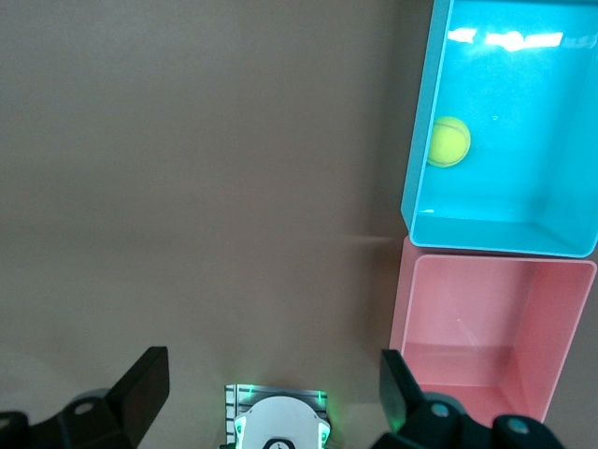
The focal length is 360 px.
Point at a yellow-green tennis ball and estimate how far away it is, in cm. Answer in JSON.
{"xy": [451, 137], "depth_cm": 48.3}
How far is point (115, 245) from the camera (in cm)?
58.4
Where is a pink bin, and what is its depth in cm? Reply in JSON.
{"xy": [484, 325], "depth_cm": 61.3}
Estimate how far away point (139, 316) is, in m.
0.627
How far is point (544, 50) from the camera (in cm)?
47.2
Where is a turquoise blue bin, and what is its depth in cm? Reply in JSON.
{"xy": [511, 65], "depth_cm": 48.0}
